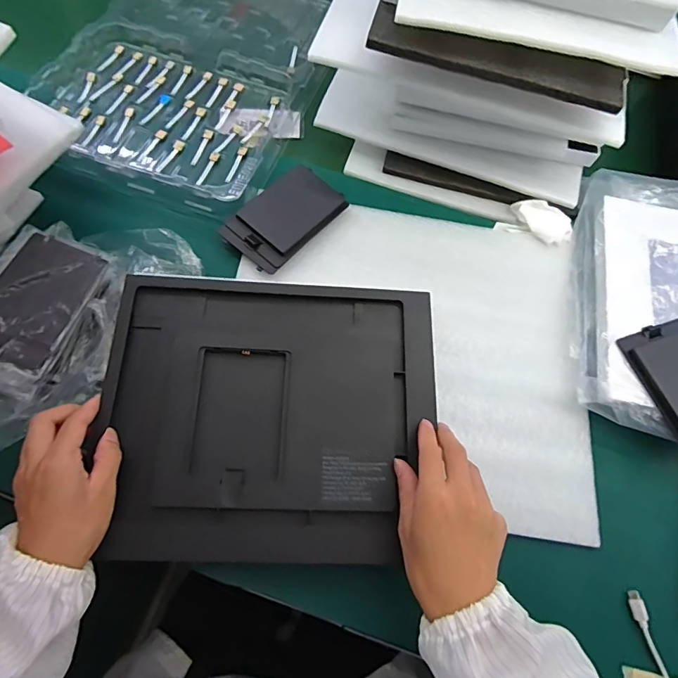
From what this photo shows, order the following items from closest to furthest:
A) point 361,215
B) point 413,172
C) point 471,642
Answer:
1. point 471,642
2. point 361,215
3. point 413,172

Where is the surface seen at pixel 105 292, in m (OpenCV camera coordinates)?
(-0.234, -0.047, 0.446)

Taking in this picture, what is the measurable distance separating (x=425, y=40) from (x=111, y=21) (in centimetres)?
46.0

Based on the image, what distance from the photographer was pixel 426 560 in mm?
313

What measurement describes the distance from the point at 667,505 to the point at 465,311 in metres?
0.267

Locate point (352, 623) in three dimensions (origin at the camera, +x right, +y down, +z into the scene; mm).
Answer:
(11, 234, 366)

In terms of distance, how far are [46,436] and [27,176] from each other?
0.240 metres

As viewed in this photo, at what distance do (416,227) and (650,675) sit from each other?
0.467 m

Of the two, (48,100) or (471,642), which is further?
(48,100)

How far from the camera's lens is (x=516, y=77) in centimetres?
41.4

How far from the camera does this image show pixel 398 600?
0.362 meters

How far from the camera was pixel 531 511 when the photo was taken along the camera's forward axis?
1.335ft

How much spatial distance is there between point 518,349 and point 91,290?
1.397 ft

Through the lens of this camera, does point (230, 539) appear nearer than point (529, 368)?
Yes

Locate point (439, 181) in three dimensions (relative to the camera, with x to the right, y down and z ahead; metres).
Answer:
(0.127, -0.198, 0.560)

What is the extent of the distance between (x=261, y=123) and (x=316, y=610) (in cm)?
55.5

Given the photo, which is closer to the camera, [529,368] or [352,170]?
[529,368]

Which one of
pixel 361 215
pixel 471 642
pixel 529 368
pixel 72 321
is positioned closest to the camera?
pixel 471 642

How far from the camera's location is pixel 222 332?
419 millimetres

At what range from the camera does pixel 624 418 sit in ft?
1.367

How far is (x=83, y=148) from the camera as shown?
1.721 feet

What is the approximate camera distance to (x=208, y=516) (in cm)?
36.3

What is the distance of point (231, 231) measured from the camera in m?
0.488
